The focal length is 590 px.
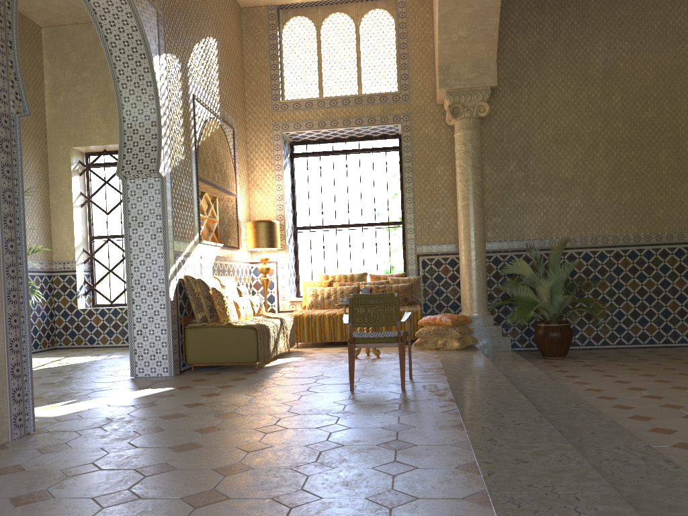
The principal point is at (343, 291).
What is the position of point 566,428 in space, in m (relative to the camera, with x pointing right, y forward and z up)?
(2.21, 5.93, -1.37)

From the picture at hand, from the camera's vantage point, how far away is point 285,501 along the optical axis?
146 inches

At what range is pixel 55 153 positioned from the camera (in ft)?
48.3

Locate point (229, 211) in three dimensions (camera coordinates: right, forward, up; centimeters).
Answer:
(-249, 1291, 173)

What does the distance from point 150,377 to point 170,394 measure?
182cm

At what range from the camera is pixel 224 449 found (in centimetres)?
496

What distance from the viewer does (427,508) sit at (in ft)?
11.5

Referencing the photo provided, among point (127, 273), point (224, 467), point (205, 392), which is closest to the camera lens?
point (224, 467)

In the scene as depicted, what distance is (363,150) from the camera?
14.8 meters

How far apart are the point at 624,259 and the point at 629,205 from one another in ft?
3.92

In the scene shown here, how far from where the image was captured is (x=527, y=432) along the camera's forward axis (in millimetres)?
5140

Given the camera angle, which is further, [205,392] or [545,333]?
[545,333]

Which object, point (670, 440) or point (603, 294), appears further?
point (603, 294)

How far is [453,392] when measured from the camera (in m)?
7.09

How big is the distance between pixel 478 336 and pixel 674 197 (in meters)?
5.43

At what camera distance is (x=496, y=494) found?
12.1ft

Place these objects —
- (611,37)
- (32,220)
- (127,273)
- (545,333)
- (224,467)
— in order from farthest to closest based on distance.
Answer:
(32,220) → (611,37) → (545,333) → (127,273) → (224,467)

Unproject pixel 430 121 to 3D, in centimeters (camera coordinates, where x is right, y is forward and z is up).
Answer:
(198, 1367, 391)

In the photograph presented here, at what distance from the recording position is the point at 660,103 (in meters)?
13.1

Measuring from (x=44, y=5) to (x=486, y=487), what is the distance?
14712mm

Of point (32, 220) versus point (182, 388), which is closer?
point (182, 388)

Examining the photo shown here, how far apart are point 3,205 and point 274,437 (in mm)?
3329

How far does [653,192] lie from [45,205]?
1423 cm
